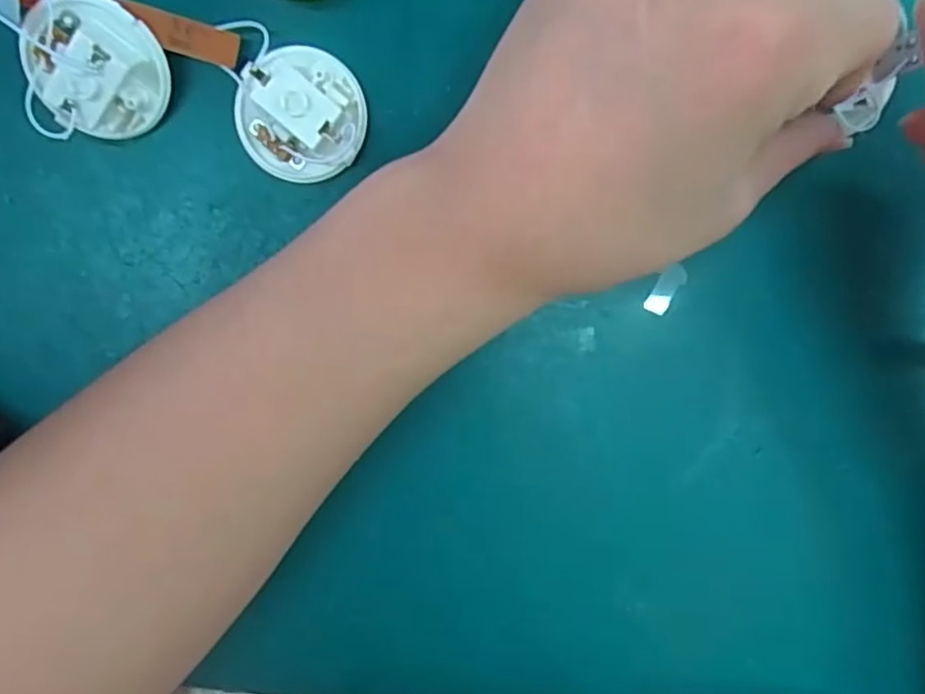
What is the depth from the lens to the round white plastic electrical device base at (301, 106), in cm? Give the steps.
Edge pixels: (301, 45), (301, 183)
Real size parallel to the image plane ≈ 4.1 cm
Size in pixels = 183 - 45 = 138 px
Focal length ≈ 650 px
Distance from the camera = focal length × real size / size in pixels = 650 × 4.1 / 138 = 19.3 cm
